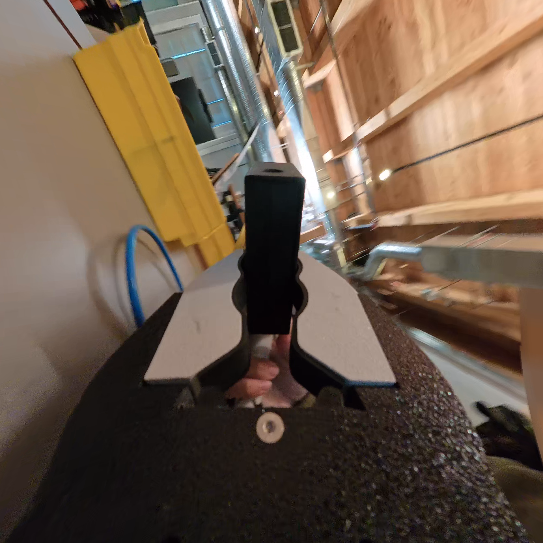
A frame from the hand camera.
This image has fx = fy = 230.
The photo places the spot at pixel column 347, row 41 at a depth of 3.1 meters.
Seen from the camera, the spot at pixel column 392, row 131 lies at a depth of 3.0 meters.
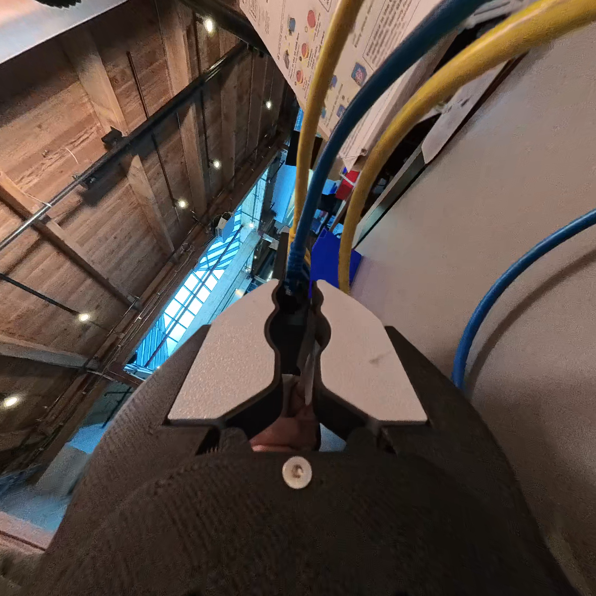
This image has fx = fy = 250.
The photo places the spot at pixel column 169, row 178 at a depth of 4.4 meters.
Seen from the camera, the spot at pixel column 555, row 468 lies at a depth of 0.1 meters.
